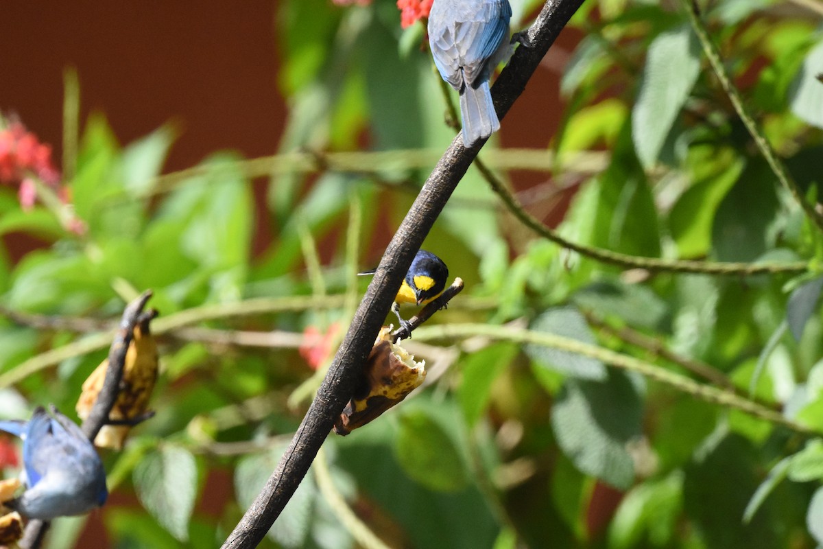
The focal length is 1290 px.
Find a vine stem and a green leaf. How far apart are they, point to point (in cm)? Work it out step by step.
Vine stem: pixel (633, 259), depth ≈ 85.7 cm
Green leaf: pixel (664, 89), depth ≈ 110.4 cm
Difference in the image plane ≈ 16.3 cm
Depth difference = 110.4 − 85.7 = 24.7 cm
Total distance = √(difference in the image plane² + depth difference²) = √(16.3² + 24.7²) = 29.6 cm
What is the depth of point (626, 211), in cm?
125.0
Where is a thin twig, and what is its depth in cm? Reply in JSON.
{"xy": [618, 363], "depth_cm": 99.5}
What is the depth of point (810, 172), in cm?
113.9
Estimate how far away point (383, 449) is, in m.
1.460
